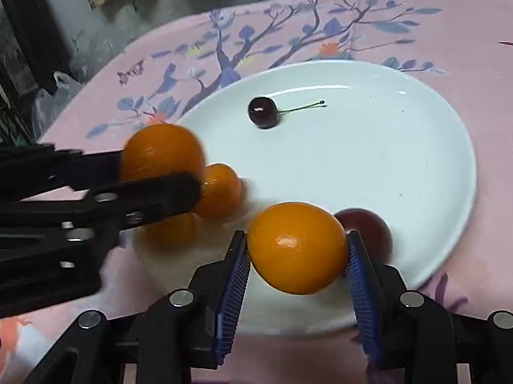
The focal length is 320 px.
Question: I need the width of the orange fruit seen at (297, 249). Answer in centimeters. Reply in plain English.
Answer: Measured across, the orange fruit seen at (297, 249) comes to 3.4 centimeters.

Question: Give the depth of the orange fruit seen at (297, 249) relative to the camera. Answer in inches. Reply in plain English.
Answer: From where the picture was taken, the orange fruit seen at (297, 249) is about 3.9 inches away.

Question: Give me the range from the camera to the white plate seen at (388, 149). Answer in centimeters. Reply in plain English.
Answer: The camera sees the white plate seen at (388, 149) at a depth of 23.7 centimeters.

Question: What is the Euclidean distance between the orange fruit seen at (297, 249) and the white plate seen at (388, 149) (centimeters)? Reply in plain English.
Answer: As the crow flies, the orange fruit seen at (297, 249) to the white plate seen at (388, 149) is 15.9 centimeters.

